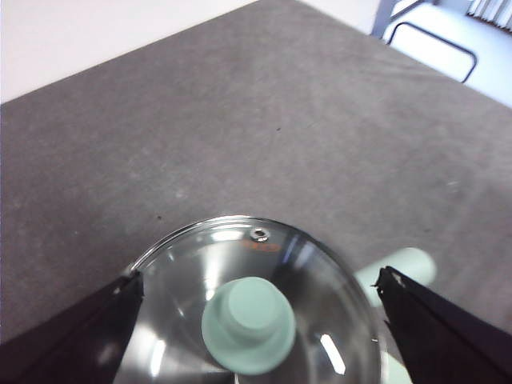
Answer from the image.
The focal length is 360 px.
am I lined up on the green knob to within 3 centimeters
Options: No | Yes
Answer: No
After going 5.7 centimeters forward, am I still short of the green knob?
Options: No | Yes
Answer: No
